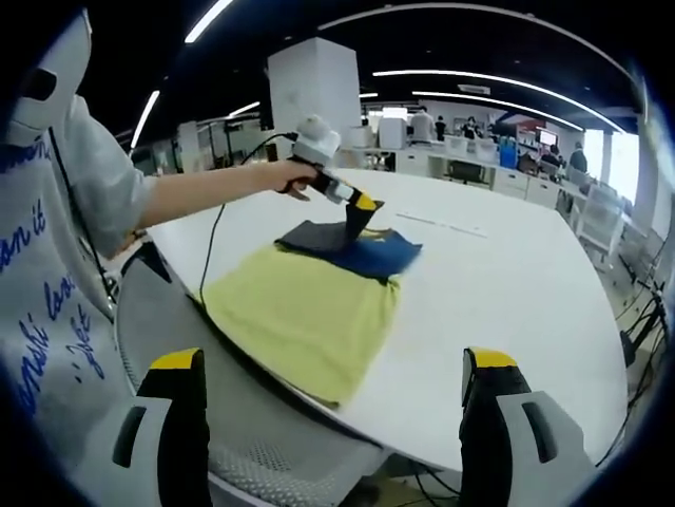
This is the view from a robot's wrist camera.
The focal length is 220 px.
1. Looking at this photo, is the counter seen at 506,285 or the surface at 212,400 farther from where the picture was taken? Reply in plain English.
The farther one is the counter seen at 506,285.
2. How far away does the surface at 249,117 sit from the point where this was shot? Reply in plain English.
Its depth is about 208.8 in.
3. What distance is the surface at 304,133 from the camera at? Reply in plain English.
It's 12.3 in away.
4. Which is the far one, the surface at 358,99 or the surface at 500,238? Reply in plain English.
The surface at 358,99 sits farther back.
5. distance from the surface at 360,331 to the counter seen at 506,285? Reply in plain English.
Estimated: 12.6 in.
6. Find the distance between the surface at 245,346 and the camera. Reply in plain English.
Around 11.7 in.
